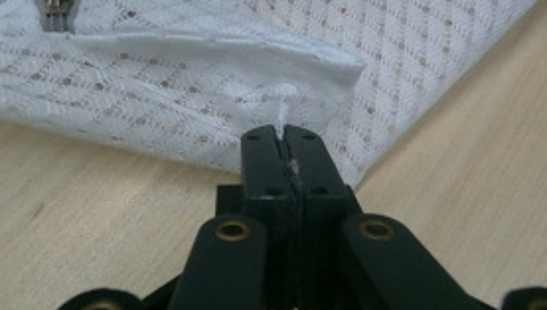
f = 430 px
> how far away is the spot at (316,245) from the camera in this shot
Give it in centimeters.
It's about 7.6 cm away.
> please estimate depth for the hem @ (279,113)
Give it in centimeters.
Depth: 10.7 cm.
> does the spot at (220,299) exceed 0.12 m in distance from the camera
No.
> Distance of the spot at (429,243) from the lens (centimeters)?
Around 12.1 cm.
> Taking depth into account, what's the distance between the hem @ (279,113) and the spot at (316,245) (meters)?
I get 0.041 m.
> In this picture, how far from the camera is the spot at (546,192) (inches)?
It's about 5.2 in away.
